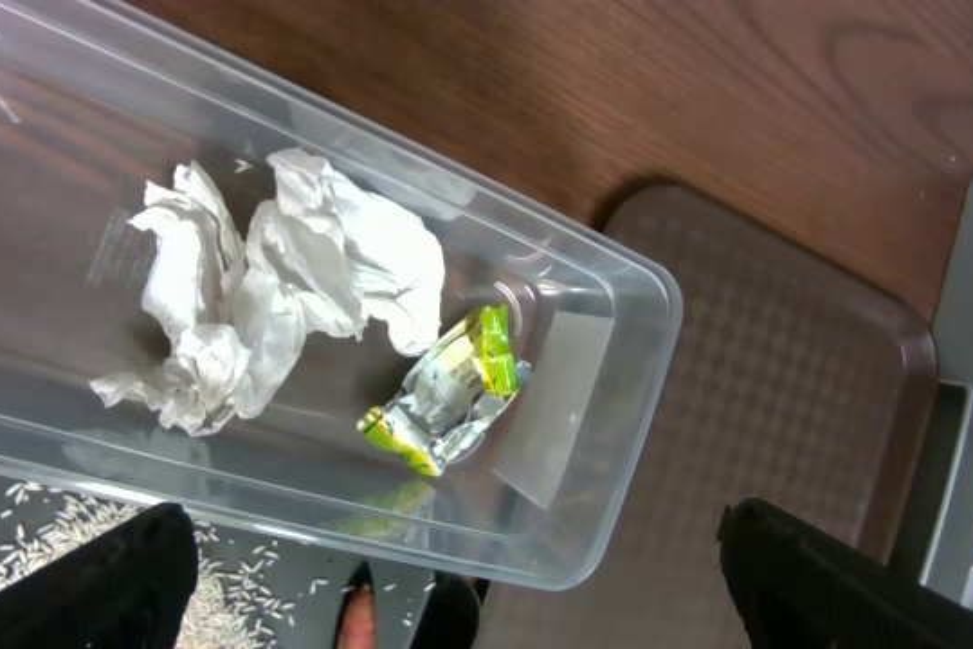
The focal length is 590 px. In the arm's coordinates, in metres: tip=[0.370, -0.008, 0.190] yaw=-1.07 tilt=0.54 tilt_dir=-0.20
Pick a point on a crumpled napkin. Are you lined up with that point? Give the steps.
Crumpled napkin: at (280, 289)
Going straight down, the gripper lands at: (304, 377)
Gap right in the image: about -0.015 m
Gap up in the image: about 0.041 m
Image right, in the arm's axes = (cos(yaw), sin(yaw)) = (cos(-1.07), sin(-1.07)) = (0.480, -0.877)
Image up, in the arm's axes = (-sin(yaw), cos(yaw)) = (0.877, 0.480)
Move = gap right * image right + gap up * image up = -0.015 * (0.480, -0.877) + 0.041 * (0.877, 0.480) = (0.029, 0.033) m
Goal = tip + move = (0.370, -0.008) + (0.029, 0.033) = (0.399, 0.025) m
Length of the move = sqrt(0.029^2 + 0.033^2) = 0.044 m
Lined up (within 0.02 m)? 0.044 >= 0.02, so no
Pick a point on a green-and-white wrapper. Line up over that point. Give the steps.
Green-and-white wrapper: at (447, 388)
Going straight down, the gripper lands at: (304, 377)
Gap right in the image: about 0.069 m
Gap up in the image: about -0.007 m
Image right, in the arm's axes = (cos(yaw), sin(yaw)) = (cos(-1.07), sin(-1.07)) = (0.480, -0.877)
Image up, in the arm's axes = (-sin(yaw), cos(yaw)) = (0.877, 0.480)
Move = gap right * image right + gap up * image up = 0.069 * (0.480, -0.877) + (-0.007) * (0.877, 0.480) = (0.027, -0.064) m
Goal = tip + move = (0.370, -0.008) + (0.027, -0.064) = (0.397, -0.072) m
Length of the move = sqrt(0.027^2 + (-0.064)^2) = 0.069 m
Lined up to begin with (within 0.02 m)? 0.069 >= 0.02, so no
